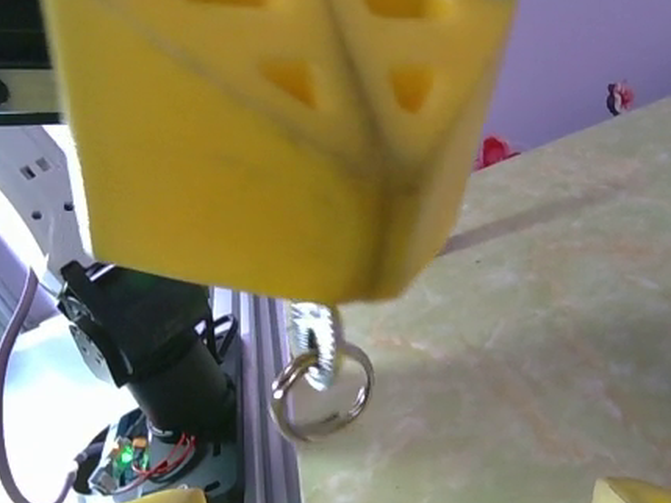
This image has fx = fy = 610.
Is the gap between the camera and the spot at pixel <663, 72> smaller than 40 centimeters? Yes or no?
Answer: no
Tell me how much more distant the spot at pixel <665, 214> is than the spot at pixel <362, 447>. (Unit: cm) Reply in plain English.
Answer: by 9.3 centimeters
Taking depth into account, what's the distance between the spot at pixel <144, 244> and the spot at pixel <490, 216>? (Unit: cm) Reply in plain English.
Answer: I'd say 54.6 centimeters.
